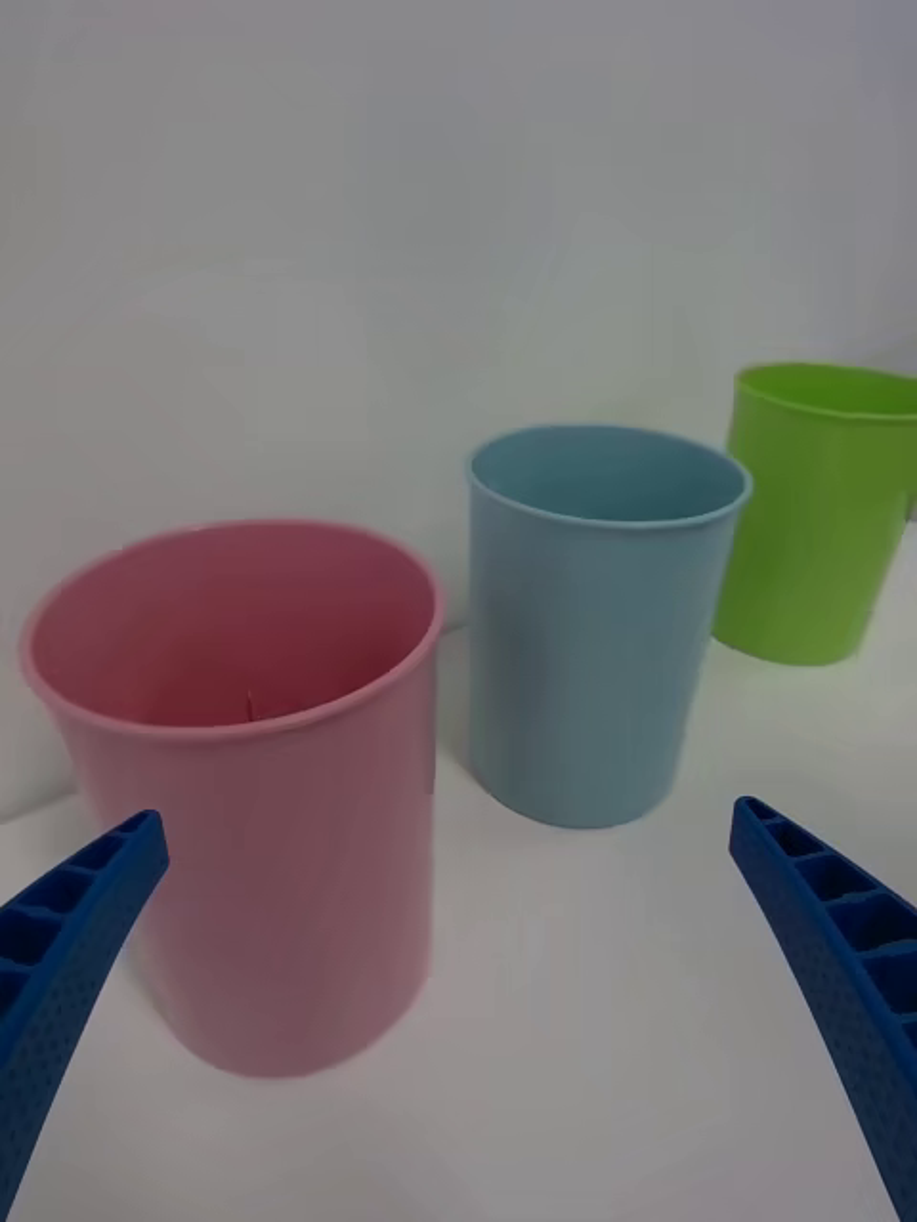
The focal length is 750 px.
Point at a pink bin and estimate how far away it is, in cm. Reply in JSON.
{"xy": [270, 842], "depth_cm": 27.4}
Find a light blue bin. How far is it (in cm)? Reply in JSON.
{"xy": [593, 650], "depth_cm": 42.0}
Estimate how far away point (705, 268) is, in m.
0.696
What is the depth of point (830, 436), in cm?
55.2
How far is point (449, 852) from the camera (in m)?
0.485
